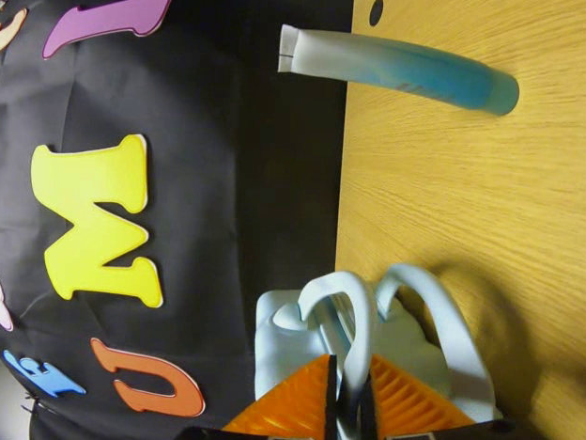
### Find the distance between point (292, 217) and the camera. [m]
0.504 m

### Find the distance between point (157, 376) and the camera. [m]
0.581 m

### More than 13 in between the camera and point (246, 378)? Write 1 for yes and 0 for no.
1

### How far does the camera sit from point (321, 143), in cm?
48.0 cm

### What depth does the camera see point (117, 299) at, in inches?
21.0 in

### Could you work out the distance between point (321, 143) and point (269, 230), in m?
0.186 m

